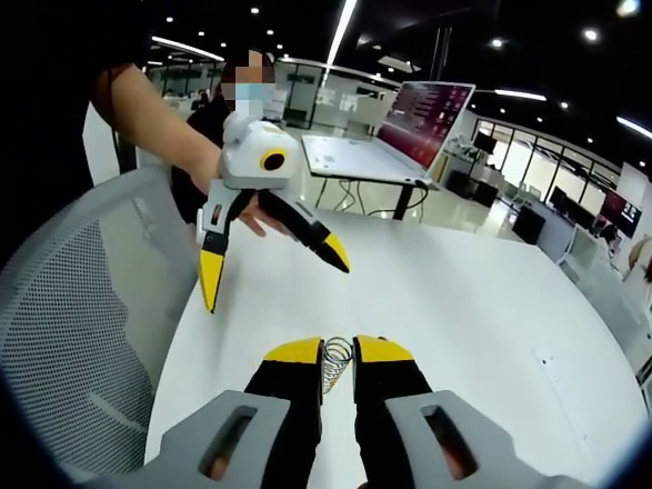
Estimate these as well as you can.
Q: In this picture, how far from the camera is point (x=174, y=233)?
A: 28.7 cm
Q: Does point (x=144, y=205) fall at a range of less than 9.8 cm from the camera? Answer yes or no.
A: no
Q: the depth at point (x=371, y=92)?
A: 484.7 cm
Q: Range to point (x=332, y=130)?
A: 528.6 cm
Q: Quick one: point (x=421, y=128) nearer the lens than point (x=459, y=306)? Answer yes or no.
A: no
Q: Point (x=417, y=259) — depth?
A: 47.5 cm
